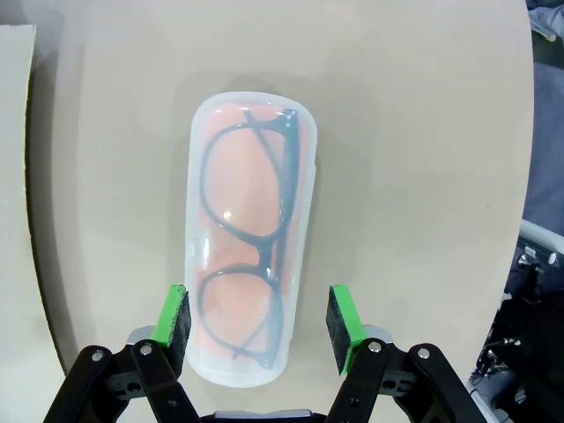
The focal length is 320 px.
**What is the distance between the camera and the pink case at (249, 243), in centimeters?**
I'd estimate 17.6 cm.

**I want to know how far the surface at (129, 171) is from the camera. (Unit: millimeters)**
171 mm.

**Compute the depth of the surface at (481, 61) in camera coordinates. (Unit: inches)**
Estimated at 6.6 in.

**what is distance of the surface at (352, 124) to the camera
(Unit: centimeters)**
Maybe 17.4 cm.

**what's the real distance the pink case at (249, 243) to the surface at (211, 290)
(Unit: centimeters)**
The distance is about 3.8 cm.

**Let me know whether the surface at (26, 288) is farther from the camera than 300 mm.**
no

